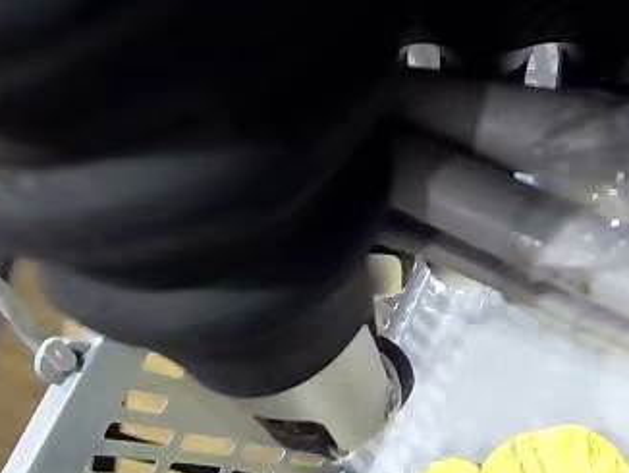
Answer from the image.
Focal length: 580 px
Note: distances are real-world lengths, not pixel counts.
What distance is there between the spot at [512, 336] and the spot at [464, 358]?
They're about 3.2 cm apart.
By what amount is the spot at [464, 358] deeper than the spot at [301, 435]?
Roughly 23.8 cm farther from the camera.
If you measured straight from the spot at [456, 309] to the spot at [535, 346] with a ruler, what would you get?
I get 5.5 cm.
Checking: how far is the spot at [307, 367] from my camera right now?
The spot at [307, 367] sits about 8.0 cm away.
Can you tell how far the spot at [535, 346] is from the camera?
33.1 cm, roughly.
